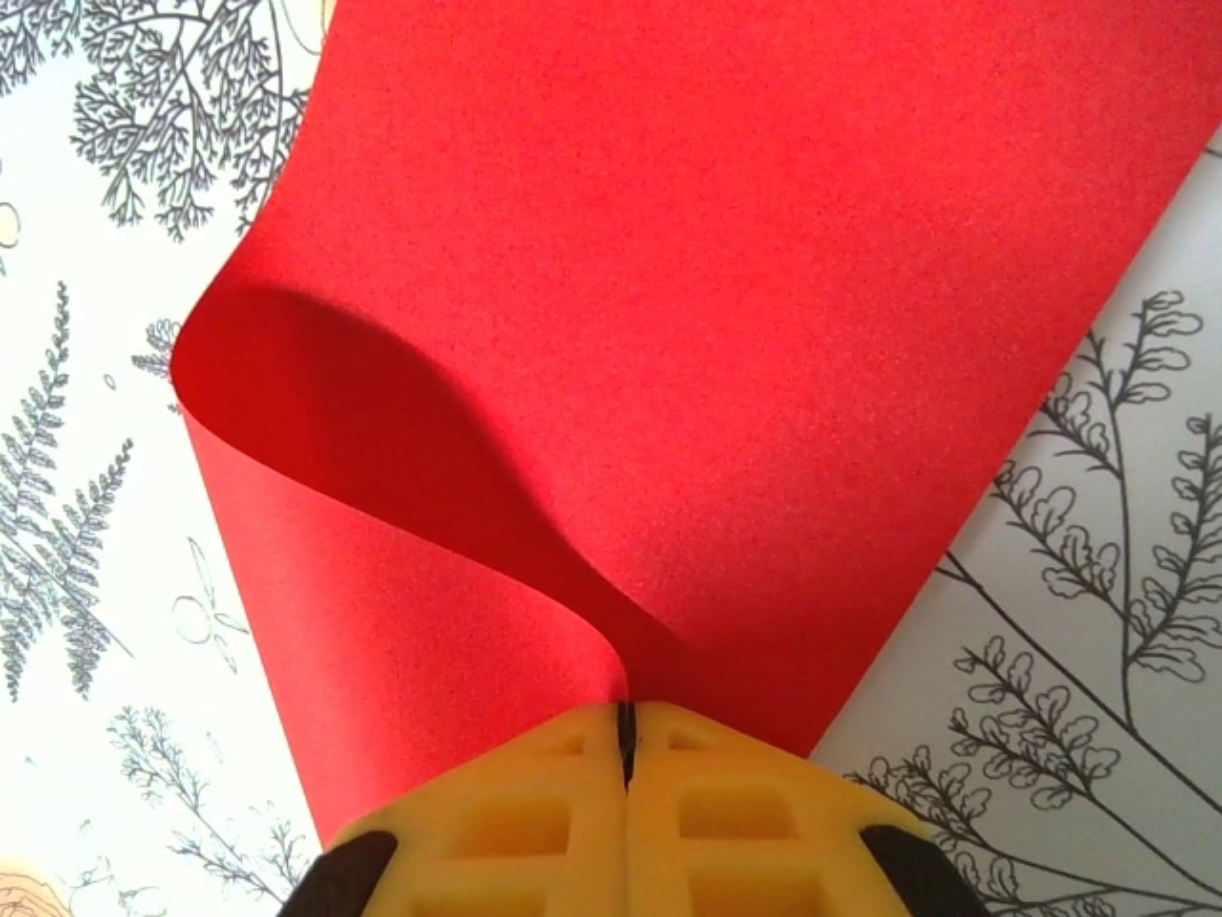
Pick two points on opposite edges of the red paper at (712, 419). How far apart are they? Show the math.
Actual span ≈ 10.2 cm
Opposite edges: (189, 419), (1026, 419)
Span in the image = 1026 − 189 = 837 px
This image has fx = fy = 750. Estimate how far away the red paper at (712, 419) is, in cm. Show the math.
Distance = focal length × actual span ÷ span in the image = 750 × 10.2 ÷ 837 = 9.1 cm
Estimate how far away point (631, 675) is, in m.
0.092
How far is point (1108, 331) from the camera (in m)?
0.073
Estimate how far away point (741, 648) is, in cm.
8.8
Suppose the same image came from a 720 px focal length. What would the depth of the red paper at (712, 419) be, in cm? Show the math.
Distance = focal length × actual span ÷ span in the image = 720 × 10.2 ÷ 837 = 8.8 cm
